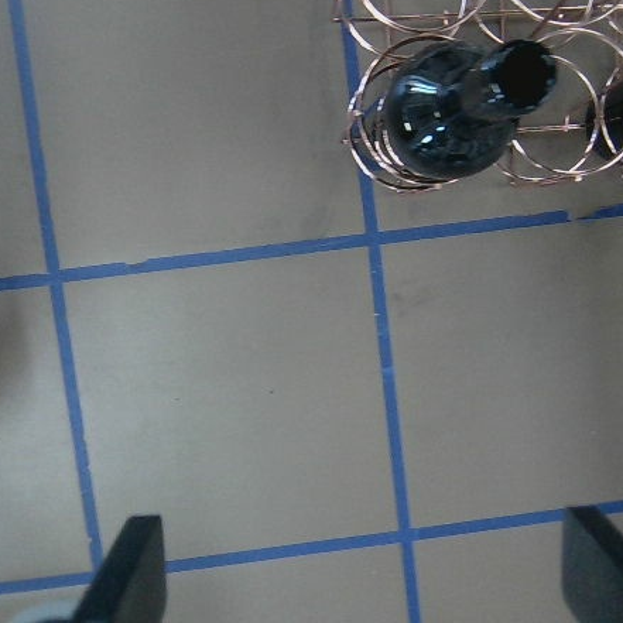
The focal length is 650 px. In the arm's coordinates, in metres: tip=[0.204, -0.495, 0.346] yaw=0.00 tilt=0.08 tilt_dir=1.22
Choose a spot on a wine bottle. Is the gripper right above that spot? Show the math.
Wine bottle: at (455, 101)
Spot straight below the gripper: (315, 349)
Gap right in the picture: about 0.062 m
Gap up in the picture: about 0.141 m
Picture right, in the arm's axes = (cos(yaw), sin(yaw)) = (cos(0.00), sin(0.00)) = (1.000, 0.000)
Picture up, in the arm's axes = (-sin(yaw), cos(yaw)) = (0.000, 1.000)
Move = gap right * picture right + gap up * picture up = 0.062 * (1.000, 0.000) + 0.141 * (0.000, 1.000) = (0.062, 0.141) m
New position = tip + move = (0.204, -0.495) + (0.062, 0.141) = (0.266, -0.354) m
Distance to move = sqrt(0.062^2 + 0.141^2) = 0.154 m
Lined up (within 0.02 m)? 0.154 >= 0.02, so no
